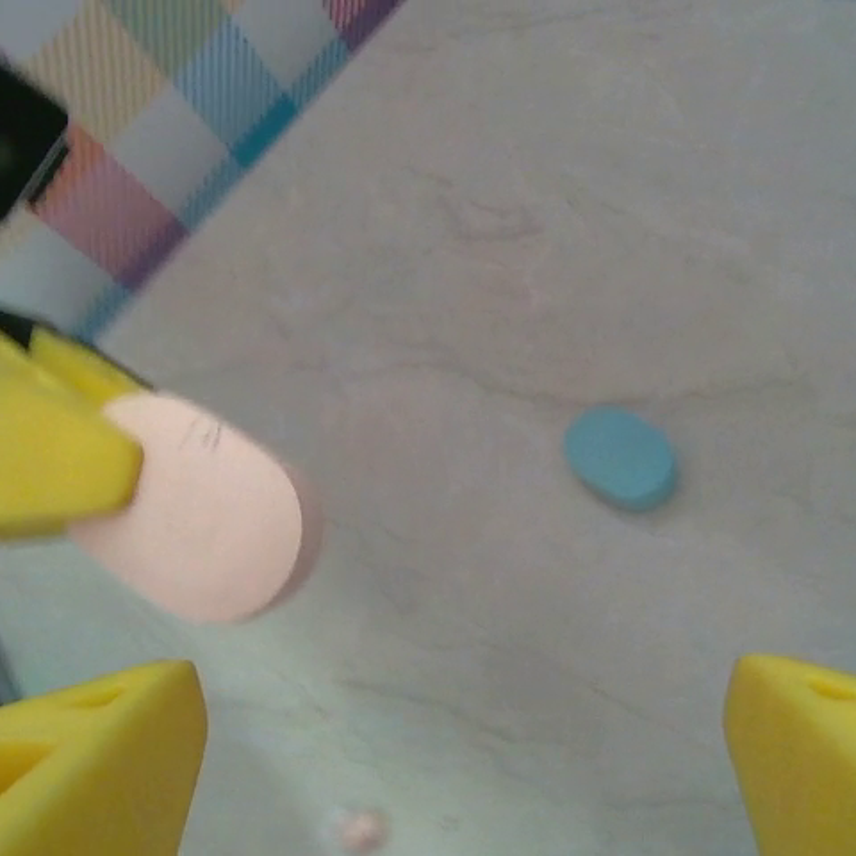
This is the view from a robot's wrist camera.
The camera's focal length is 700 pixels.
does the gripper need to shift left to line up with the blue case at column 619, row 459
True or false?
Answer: False
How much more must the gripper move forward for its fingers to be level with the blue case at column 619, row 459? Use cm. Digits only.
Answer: 23.8
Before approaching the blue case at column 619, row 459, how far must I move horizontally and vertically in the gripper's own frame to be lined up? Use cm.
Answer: right 8.0, down 9.4
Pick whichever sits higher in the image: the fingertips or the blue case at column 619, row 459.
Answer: The blue case at column 619, row 459
